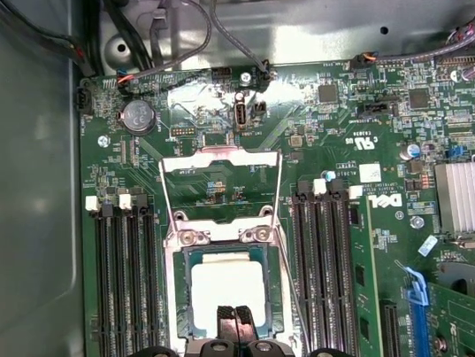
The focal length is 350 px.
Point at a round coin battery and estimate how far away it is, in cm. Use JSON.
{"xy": [137, 116], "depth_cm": 22.2}
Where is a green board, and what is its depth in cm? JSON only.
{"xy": [342, 124], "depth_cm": 22.4}
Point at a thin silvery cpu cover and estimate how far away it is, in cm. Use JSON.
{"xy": [227, 235], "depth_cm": 21.4}
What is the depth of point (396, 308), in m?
0.212
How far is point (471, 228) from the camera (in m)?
0.204
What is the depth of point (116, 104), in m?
0.229
